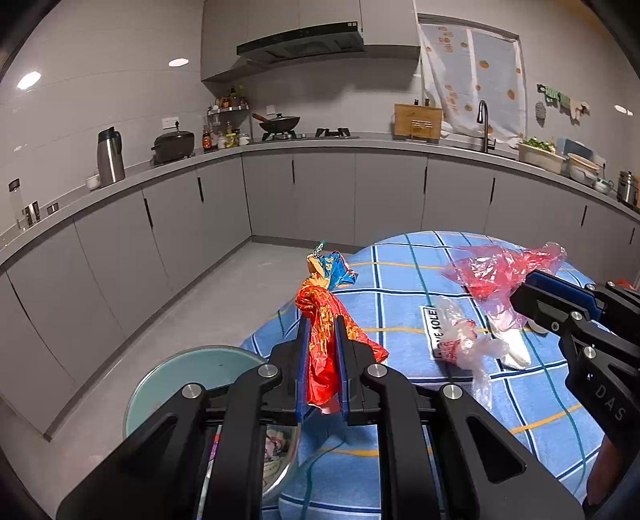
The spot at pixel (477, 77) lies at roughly 1.262 m from the camera.
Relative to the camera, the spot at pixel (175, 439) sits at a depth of 0.045 m.
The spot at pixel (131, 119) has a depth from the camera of 1.103 m.
